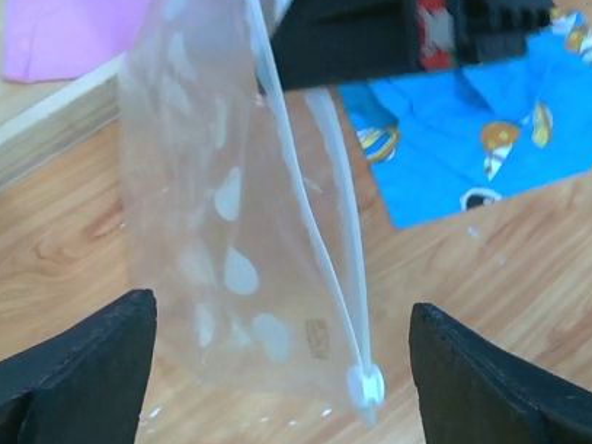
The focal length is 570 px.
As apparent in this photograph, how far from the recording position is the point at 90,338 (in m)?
0.11

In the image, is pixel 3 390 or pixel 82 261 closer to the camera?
pixel 3 390

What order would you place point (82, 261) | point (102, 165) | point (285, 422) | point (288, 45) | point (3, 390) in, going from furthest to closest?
1. point (102, 165)
2. point (82, 261)
3. point (285, 422)
4. point (288, 45)
5. point (3, 390)

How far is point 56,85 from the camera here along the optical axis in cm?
49.8

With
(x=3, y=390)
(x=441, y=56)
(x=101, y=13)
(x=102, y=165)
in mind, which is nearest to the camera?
(x=3, y=390)

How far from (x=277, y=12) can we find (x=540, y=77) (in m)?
0.36

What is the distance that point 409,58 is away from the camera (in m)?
0.18

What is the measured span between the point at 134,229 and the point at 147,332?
0.31 metres

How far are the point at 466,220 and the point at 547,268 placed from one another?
0.08 meters

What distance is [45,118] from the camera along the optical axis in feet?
1.43

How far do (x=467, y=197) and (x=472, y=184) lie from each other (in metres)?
0.01

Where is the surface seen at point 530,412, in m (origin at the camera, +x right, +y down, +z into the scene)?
(0.033, 0.027, 0.079)

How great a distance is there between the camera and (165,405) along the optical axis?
0.41 meters

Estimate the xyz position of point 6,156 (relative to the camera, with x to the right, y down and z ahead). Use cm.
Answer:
(-22.6, -5.1, 43.7)

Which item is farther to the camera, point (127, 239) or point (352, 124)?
point (352, 124)

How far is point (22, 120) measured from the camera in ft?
1.41

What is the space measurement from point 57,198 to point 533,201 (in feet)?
1.32

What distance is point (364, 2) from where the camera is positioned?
188 millimetres

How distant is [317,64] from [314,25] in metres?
0.01

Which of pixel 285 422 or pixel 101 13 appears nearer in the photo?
pixel 285 422

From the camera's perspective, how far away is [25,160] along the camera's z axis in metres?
0.46

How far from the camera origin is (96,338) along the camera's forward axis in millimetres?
109

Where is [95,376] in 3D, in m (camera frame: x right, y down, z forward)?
(-0.038, 0.029, 0.104)
